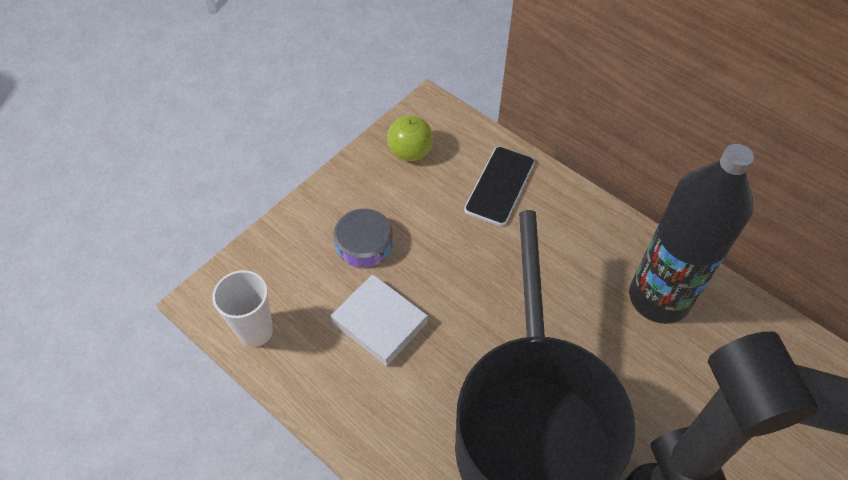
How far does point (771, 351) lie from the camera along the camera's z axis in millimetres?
567

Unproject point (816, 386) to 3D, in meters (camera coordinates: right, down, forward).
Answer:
(0.299, 0.112, 0.570)

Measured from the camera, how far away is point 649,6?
1199 mm

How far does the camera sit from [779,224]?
51.72 inches

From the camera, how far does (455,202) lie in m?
1.14

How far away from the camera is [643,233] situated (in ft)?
3.65

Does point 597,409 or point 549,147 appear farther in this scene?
point 549,147

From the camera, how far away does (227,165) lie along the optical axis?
200.2cm

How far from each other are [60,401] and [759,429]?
1518 millimetres

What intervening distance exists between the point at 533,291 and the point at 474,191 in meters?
0.27

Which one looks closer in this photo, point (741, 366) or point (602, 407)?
point (741, 366)

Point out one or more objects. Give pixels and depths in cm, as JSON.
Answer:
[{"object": "cup", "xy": [242, 301], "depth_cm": 99.7}, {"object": "can", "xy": [363, 237], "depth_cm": 106.5}]

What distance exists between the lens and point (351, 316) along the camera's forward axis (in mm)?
1009

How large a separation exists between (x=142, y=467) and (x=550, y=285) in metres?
1.00

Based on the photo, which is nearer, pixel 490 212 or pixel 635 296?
pixel 635 296

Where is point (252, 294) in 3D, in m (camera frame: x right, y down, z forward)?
(-0.227, 0.072, 0.989)

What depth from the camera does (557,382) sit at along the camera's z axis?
976 millimetres

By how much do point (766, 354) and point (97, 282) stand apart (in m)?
1.62
